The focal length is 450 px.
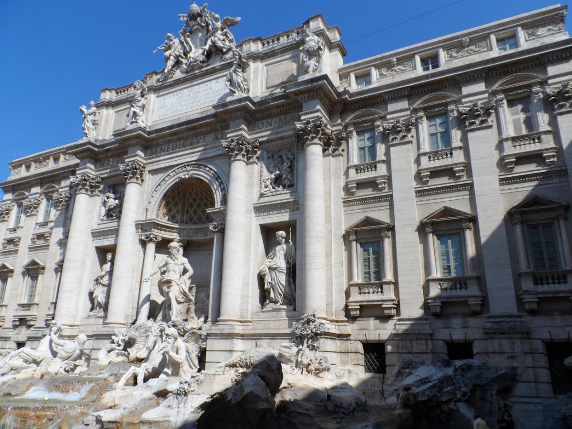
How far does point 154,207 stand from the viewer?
22125 millimetres

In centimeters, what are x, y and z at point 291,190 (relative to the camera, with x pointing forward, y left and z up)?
(1891, -23, 100)

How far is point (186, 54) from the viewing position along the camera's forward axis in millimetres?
24344

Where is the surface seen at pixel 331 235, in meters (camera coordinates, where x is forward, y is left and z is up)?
(17.83, -1.82, -0.83)

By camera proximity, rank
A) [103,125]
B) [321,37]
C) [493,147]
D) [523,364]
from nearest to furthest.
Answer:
[523,364] → [493,147] → [321,37] → [103,125]

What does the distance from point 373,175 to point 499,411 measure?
930 cm

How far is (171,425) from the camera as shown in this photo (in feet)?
35.9

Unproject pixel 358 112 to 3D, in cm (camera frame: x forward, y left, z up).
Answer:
(1916, -312, 439)

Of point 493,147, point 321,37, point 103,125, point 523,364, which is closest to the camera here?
point 523,364

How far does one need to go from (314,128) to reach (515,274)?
30.2ft

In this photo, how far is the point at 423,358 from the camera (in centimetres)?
1508

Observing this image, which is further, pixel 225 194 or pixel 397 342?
pixel 225 194

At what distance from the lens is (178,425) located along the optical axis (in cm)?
1098

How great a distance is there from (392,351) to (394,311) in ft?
4.51

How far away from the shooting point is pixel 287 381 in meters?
12.9

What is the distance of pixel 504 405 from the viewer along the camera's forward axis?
1180cm

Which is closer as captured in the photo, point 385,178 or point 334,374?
point 334,374

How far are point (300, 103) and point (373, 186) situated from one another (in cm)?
489

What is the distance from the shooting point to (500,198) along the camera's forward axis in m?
15.6

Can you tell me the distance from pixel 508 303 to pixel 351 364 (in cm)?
570

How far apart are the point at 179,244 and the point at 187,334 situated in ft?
15.0

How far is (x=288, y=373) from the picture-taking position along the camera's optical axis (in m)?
13.5
